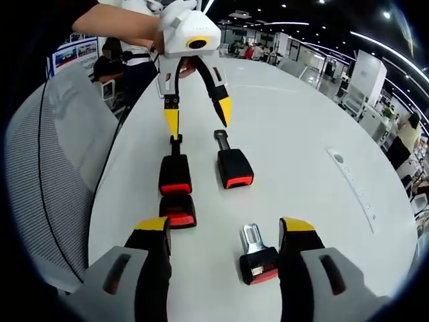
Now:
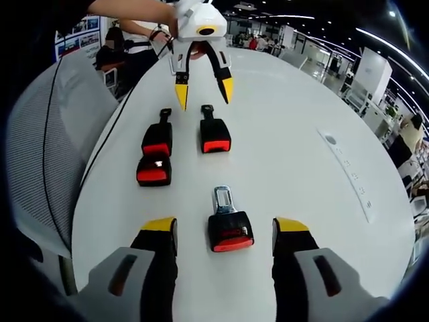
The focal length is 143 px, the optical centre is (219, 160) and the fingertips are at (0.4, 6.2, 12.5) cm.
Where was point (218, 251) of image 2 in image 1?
[251, 283]
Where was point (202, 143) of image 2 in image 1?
[224, 179]
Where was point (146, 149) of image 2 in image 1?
[165, 189]
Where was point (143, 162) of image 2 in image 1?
[164, 204]
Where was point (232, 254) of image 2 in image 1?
[263, 285]
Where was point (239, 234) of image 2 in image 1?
[271, 268]
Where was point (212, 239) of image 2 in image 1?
[244, 274]
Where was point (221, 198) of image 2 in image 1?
[250, 236]
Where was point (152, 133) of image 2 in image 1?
[167, 170]
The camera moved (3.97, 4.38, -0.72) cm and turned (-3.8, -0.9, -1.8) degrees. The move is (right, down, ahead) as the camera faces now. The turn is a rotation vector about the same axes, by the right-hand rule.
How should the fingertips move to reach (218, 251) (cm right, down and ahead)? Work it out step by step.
In image 1: (251, 283)
Lens distortion: too large to triangulate
Estimated depth ≈ 14.4 cm
Right of the camera ≈ 0.0 cm
Down from the camera ≈ 10.7 cm
From the fingertips = (right, down, depth) - fingertips = (0.0, 10.7, 14.4) - (0.4, 6.2, 12.5) = (-0.4, 4.5, 1.9) cm
Would closing now pinch that exact spot? no
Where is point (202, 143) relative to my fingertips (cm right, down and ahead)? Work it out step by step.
In image 1: (224, 179)
Lens distortion: small
Corrected for the turn = (224, 179) rotated by (3.8, 0.9, 1.8) degrees = (226, 170)
Disparity in y = 170 - 143 = 27 px
Pixels from centre = 170 - 160 = 10 px
Depth = (focal length * move down - pixels from centre * move ahead) / disparity = (143 * 4.38 - 10 * (-0.72)) / 27 = (626.34 - (-7.2)) / 27 = 633.54 / 27 = 23.5 cm
Right of the camera = (x - centre x) * depth / focal length = (202 - 219) * 23.5 / 143 = -2.8 cm
Down from the camera = (y - centre y) * depth / focal length = (143 - 160) * 23.5 / 143 = -2.8 cm
From the fingertips = (right, down, depth) - fingertips = (-2.8, -2.8, 23.5) - (0.4, 6.2, 12.5) = (-3.2, -9.0, 11.0) cm
Would closing now pinch that exact spot? no
